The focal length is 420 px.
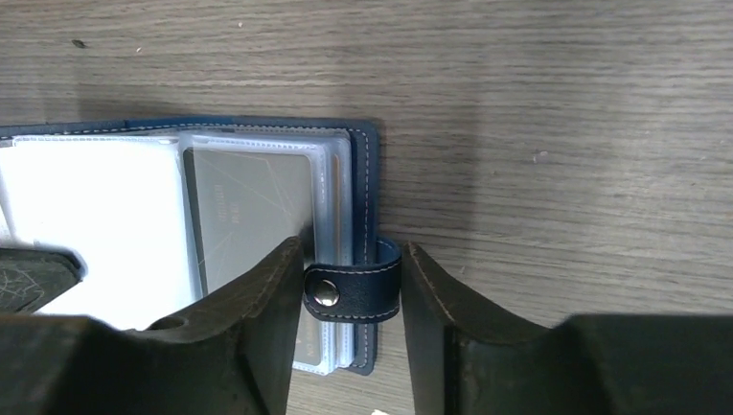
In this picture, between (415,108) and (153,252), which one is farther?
(153,252)

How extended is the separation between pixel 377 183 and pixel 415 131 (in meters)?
0.023

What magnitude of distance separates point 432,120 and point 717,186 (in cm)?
8.6

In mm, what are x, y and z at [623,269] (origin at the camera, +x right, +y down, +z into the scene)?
(84, 20, 137)

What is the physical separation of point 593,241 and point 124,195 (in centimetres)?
17.3

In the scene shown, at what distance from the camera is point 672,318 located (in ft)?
0.116

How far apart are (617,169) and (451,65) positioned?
61 millimetres

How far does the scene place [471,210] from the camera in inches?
5.70

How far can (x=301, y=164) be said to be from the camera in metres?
0.142

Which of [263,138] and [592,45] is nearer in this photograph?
[592,45]

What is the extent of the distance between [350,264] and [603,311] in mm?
89

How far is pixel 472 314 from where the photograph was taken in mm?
82

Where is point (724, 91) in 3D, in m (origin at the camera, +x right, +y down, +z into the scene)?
(0.099, -0.032, 0.115)

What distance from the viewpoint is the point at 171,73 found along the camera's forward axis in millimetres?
162

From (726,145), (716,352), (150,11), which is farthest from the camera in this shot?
(150,11)

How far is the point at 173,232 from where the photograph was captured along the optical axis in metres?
0.163

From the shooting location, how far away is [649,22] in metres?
0.115

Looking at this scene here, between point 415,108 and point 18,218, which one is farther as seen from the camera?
point 18,218

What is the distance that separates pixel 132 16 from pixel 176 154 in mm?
60

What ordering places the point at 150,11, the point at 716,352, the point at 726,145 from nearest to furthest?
the point at 716,352 → the point at 726,145 → the point at 150,11

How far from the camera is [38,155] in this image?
0.526 feet

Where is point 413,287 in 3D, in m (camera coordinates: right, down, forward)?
(0.012, 0.020, 0.107)

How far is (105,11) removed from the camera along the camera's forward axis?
0.162 meters
